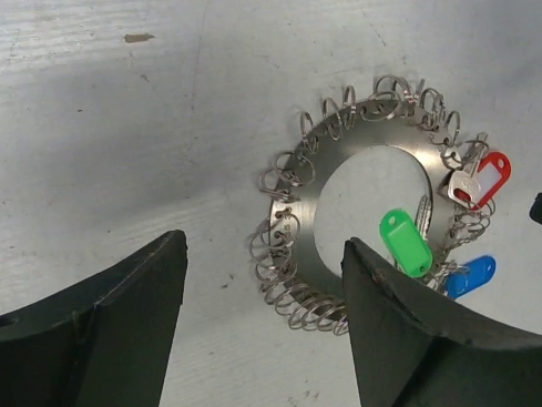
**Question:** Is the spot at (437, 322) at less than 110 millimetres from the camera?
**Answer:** yes

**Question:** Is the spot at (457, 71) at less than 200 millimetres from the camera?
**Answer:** no

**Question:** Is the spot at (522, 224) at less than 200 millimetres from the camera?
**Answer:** no

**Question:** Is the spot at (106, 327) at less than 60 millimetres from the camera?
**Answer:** no

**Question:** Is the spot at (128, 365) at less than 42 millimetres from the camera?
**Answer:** no

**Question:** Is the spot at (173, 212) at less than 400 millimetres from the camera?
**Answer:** yes

